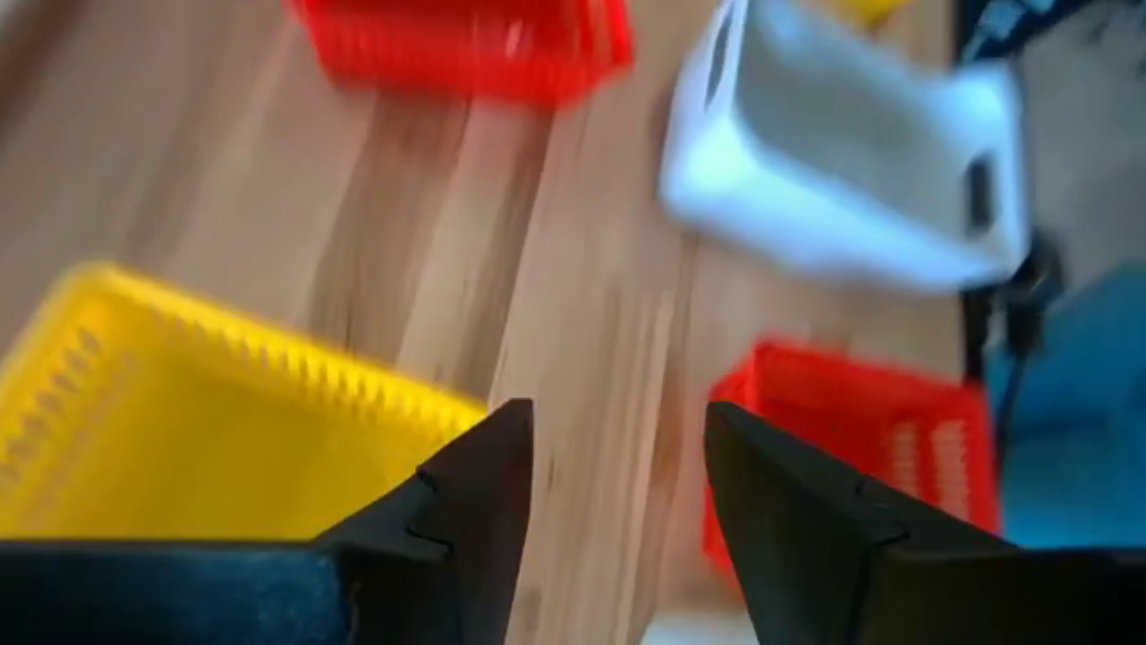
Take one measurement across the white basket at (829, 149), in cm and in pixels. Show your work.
Real size ≈ 21.1 cm
Edge pixels: (674, 102), (1025, 203)
Apparent size = √((1025 − 674)² + (203 − 102)²) = 365 px
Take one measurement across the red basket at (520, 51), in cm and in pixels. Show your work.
Real size ≈ 14.1 cm
Edge pixels: (317, 52), (631, 52)
Apparent size = 631 − 317 = 314 px
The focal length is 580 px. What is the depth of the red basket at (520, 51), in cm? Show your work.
Distance = focal length × real size ÷ apparent size = 580 × 14.1 ÷ 314 = 26.0 cm
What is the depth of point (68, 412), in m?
0.204
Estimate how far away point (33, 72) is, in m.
0.228
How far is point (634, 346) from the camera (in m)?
0.302
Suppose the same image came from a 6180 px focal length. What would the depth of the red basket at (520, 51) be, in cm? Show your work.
Distance = focal length × real size ÷ apparent size = 6180 × 14.1 ÷ 314 = 277.5 cm
